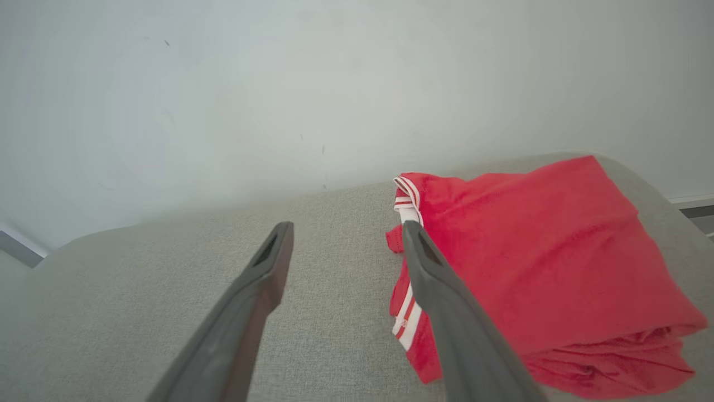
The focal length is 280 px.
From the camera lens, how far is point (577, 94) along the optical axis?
419mm

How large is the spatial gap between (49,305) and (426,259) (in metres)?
0.592

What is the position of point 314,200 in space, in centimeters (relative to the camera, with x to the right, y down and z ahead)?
(-6.2, 0.1, 42.6)

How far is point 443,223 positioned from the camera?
23.5cm

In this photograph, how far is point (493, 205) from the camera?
23.2cm

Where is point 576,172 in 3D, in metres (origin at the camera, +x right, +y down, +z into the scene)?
(0.202, -0.025, 0.243)

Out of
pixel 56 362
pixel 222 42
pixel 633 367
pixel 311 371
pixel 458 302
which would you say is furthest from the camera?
pixel 222 42

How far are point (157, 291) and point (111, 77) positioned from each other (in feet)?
1.346

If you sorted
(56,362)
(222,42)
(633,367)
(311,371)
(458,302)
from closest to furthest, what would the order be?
(458,302)
(633,367)
(311,371)
(56,362)
(222,42)

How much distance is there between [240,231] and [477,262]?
326 mm

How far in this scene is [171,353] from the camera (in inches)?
10.75

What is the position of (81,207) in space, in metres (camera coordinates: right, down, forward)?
(-0.755, 0.022, 0.730)

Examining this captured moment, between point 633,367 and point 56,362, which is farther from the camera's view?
point 56,362

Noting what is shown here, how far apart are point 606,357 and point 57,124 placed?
934 mm

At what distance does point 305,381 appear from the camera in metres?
0.226

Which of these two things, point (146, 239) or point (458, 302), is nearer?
point (458, 302)

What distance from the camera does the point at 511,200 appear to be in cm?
23.3

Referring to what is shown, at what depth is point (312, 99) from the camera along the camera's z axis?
47.2 cm

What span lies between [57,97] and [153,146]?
0.199 metres

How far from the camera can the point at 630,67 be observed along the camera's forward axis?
15.12 inches

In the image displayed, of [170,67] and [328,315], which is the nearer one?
[328,315]

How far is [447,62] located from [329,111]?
0.672ft

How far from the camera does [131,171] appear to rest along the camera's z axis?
626mm
